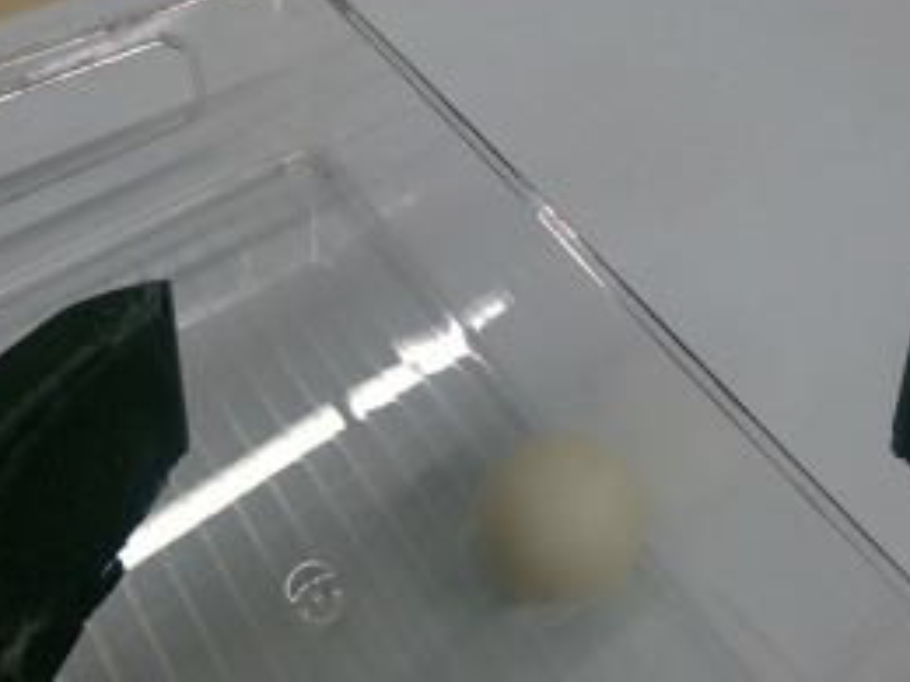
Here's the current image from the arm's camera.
the white ball how wide
(Unit: millimeters)
Answer:
around 45 mm
what depth is the white ball at
(Unit: millimeters)
Answer:
around 210 mm
